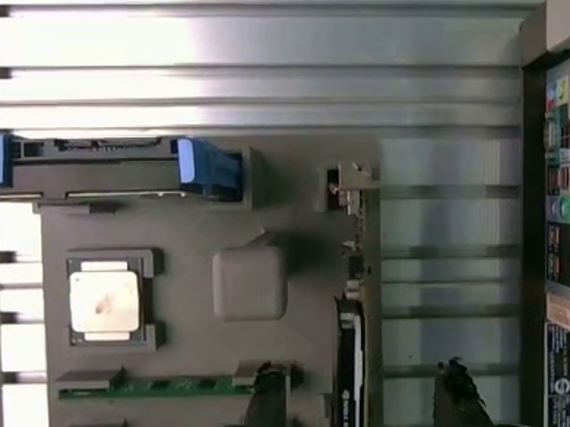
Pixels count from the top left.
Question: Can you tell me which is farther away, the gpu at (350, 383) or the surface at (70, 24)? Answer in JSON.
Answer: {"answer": "surface at (70, 24)"}

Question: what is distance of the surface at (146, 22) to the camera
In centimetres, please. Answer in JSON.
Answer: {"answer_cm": 38.4}

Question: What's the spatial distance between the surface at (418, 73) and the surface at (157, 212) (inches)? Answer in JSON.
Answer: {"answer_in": 7.6}

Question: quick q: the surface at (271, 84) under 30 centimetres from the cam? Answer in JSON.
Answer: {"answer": false}

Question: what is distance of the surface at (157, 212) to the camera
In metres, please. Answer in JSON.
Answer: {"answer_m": 0.377}

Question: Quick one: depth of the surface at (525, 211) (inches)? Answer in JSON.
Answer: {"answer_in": 14.0}

